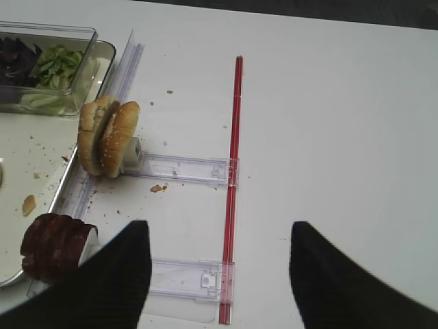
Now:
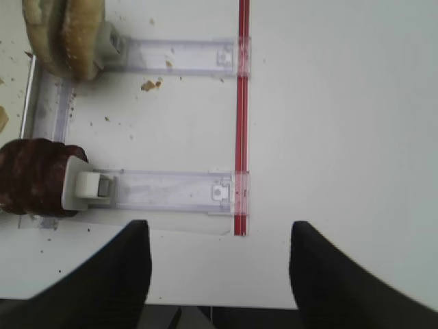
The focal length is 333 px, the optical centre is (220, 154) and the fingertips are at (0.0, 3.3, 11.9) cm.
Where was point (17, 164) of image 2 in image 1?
[47, 230]
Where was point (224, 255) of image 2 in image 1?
out of view
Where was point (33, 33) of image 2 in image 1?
[83, 136]
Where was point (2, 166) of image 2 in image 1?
[36, 230]
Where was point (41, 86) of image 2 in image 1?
[69, 183]
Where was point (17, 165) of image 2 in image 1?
[47, 231]
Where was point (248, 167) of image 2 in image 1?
[234, 259]
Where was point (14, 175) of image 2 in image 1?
[42, 239]
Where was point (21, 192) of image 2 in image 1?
[44, 255]
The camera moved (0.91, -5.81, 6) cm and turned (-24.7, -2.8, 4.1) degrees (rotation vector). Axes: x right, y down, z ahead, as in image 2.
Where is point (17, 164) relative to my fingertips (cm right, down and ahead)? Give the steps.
Same point in image 1: (47, 230)
Lens distortion: small
With the camera's turn undone = (47, 230) rotated by (24.7, 2.8, -4.1) degrees = (70, 96)
Disparity in y = 96 - 164 = -68 px
Pixels from centre = 96 - 154 = -58 px
Depth = (focal length × move down - pixels from centre × move ahead) / disparity = (333 × (-5.81) - (-58) × 6) / (-68) = (-1934.73 - (-348)) / (-68) = -1586.73 / (-68) = 23.3 cm
Right of the camera = (x - centre x) × depth / focal length = (17 - 220) × 23.3 / 333 = -14.2 cm
Down from the camera = (y - centre y) × depth / focal length = (164 - 154) × 23.3 / 333 = 0.7 cm
From the fingertips = (right, down, depth) - fingertips = (-14.2, 0.7, 23.3) - (0.0, 3.3, 11.9) = (-14.2, -2.6, 11.4) cm
Is that point where the fingertips would close? no
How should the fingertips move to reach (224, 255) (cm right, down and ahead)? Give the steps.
Same point in image 1: out of view, so can't triangulate
Depth by eye ≈ 27.8 cm
Right of the camera = (x - centre x) × depth / focal length = (224 - 220) × 27.8 / 333 = 0.3 cm
Down from the camera = (y - centre y) × depth / focal length = (255 - 154) × 27.8 / 333 = 8.4 cm
From the fingertips = (right, down, depth) - fingertips = (0.3, 8.4, 27.8) - (0.0, 3.3, 11.9) = (0.3, 5.1, 15.9) cm
Is that point where the fingertips would close? no
